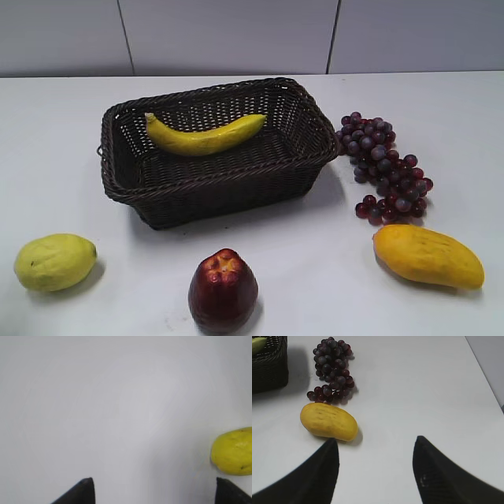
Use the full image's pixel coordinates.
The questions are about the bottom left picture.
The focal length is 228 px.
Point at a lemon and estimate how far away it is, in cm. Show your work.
Location: (245, 451)
Edges: (245, 427), (245, 475)
Size in the image = 475 - 427 = 48 px
True size: about 6.1 cm
Distance from the camera = focal length * true size / size in the image = 228 * 6.1 / 48 = 29.0 cm
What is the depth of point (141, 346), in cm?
35.9
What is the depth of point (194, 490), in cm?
34.1
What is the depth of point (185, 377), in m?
0.347
